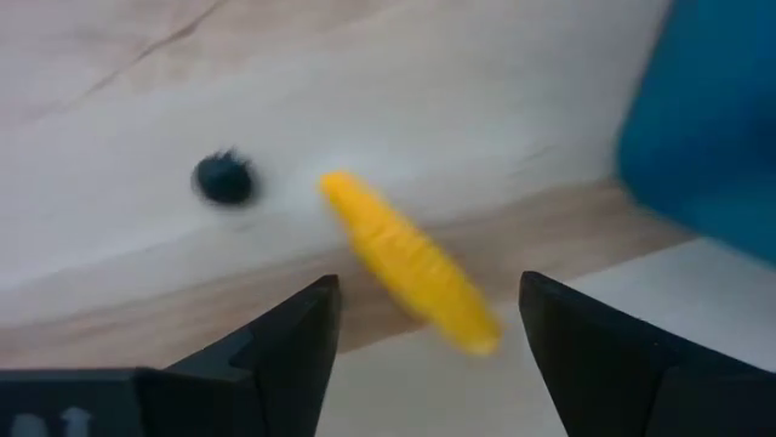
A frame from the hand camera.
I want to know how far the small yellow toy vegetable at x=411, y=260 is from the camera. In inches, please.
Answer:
4.0
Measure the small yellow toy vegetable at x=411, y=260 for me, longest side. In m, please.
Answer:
0.067
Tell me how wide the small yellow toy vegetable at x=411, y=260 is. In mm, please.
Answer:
17
